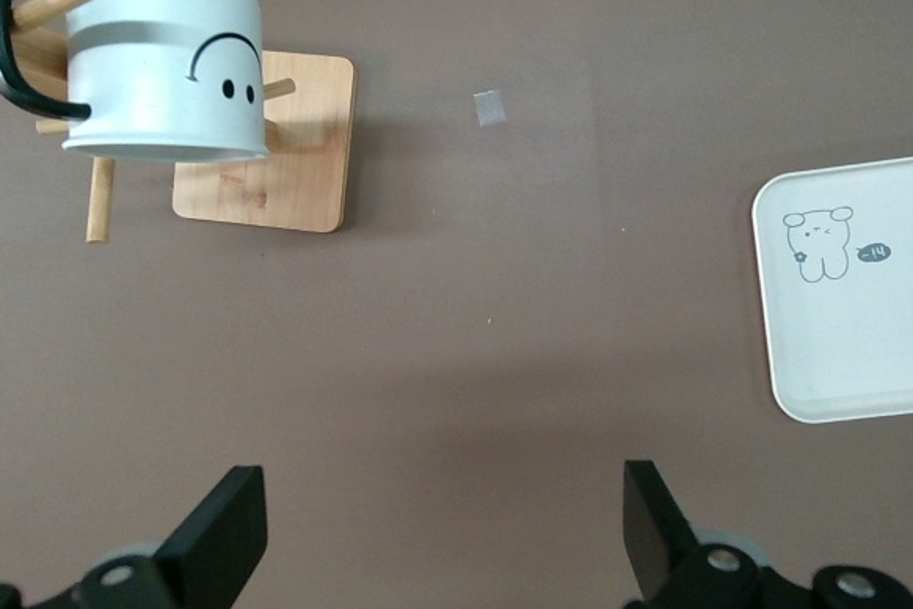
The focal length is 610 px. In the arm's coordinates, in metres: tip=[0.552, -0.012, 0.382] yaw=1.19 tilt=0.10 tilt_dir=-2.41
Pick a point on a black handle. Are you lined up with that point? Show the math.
Black handle: at (8, 82)
Spot straight below the gripper: (513, 295)
Gap right in the picture ~ -0.181 m
Gap up in the picture ~ 0.128 m
Picture right, in the arm's axes = (cos(yaw), sin(yaw)) = (cos(1.19), sin(1.19)) = (0.372, 0.928)
Picture up, in the arm's axes = (-sin(yaw), cos(yaw)) = (-0.928, 0.372)
Move = gap right * picture right + gap up * picture up = -0.181 * (0.372, 0.928) + 0.128 * (-0.928, 0.372) = (-0.186, -0.120) m
New position = tip + move = (0.552, -0.012) + (-0.186, -0.120) = (0.366, -0.132) m
Distance to move = sqrt((-0.186)**2 + (-0.120)**2) = 0.221 m
Lined up (within 0.02 m)? 0.221 >= 0.02, so no
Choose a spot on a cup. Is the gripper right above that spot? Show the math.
Cup: at (165, 47)
Spot straight below the gripper: (513, 295)
Gap right in the picture ~ -0.132 m
Gap up in the picture ~ 0.146 m
Picture right, in the arm's axes = (cos(yaw), sin(yaw)) = (cos(1.19), sin(1.19)) = (0.372, 0.928)
Picture up, in the arm's axes = (-sin(yaw), cos(yaw)) = (-0.928, 0.372)
Move = gap right * picture right + gap up * picture up = -0.132 * (0.372, 0.928) + 0.146 * (-0.928, 0.372) = (-0.185, -0.068) m
New position = tip + move = (0.552, -0.012) + (-0.185, -0.068) = (0.367, -0.080) m
Distance to move = sqrt((-0.185)**2 + (-0.068)**2) = 0.197 m
Lined up (within 0.02 m)? 0.197 >= 0.02, so no
